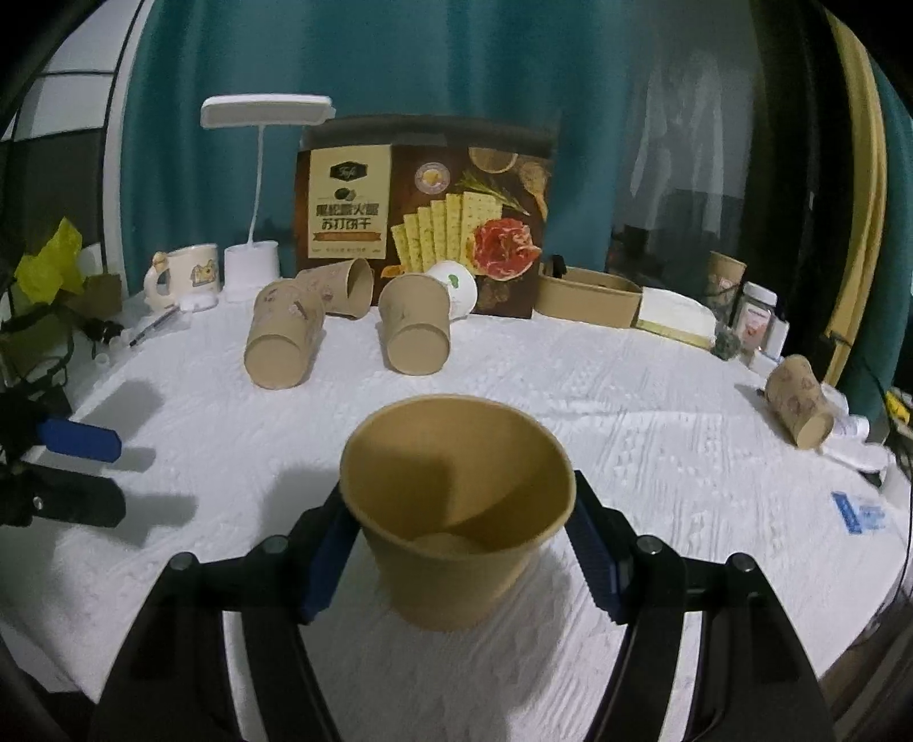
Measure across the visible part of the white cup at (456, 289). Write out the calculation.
True span ≈ 7.1 cm
Edges: (441, 261), (470, 313)
Apparent span = √((470 − 441)² + (313 − 261)²) = 60 px
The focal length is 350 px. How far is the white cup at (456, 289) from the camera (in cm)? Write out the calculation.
Distance = focal length × true span / apparent span = 350 × 7.1 / 60 = 41.4 cm
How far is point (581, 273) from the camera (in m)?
0.52
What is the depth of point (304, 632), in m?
0.11
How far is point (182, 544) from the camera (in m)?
0.13
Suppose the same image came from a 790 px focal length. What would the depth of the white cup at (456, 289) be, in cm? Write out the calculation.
Distance = focal length × true span / apparent span = 790 × 7.1 / 60 = 93.5 cm
